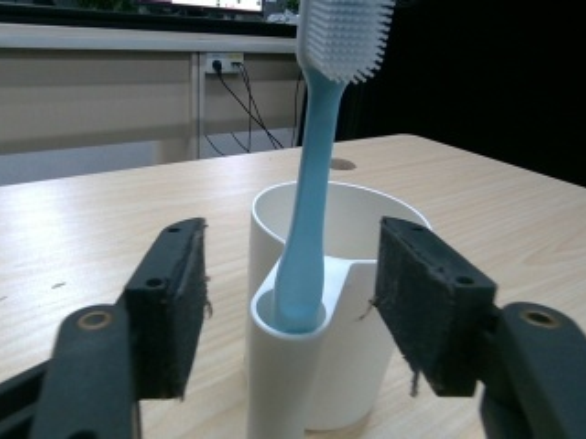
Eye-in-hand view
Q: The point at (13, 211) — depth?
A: 328 mm
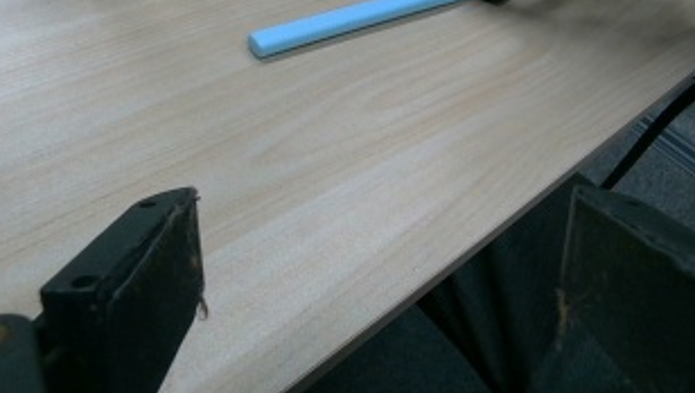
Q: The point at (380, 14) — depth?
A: 223 mm
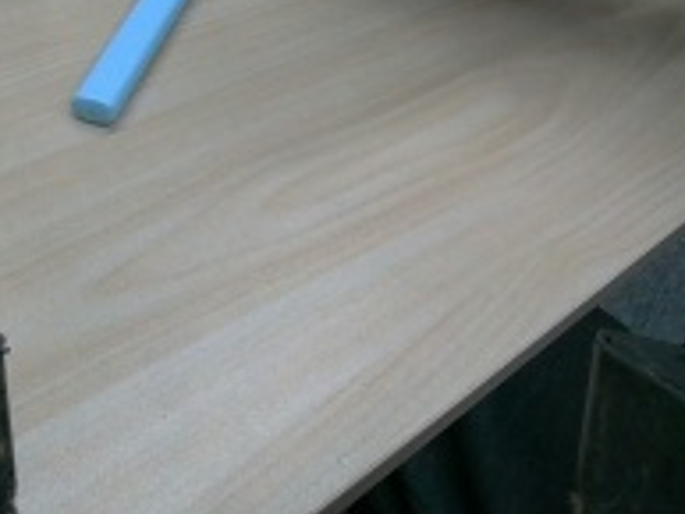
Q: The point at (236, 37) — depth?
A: 242 mm
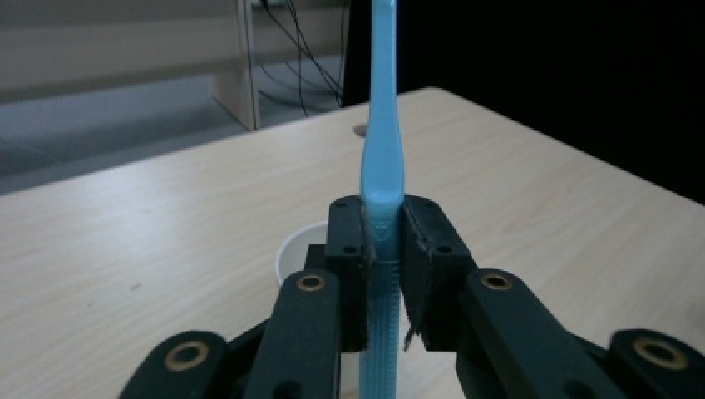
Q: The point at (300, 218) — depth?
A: 384 mm
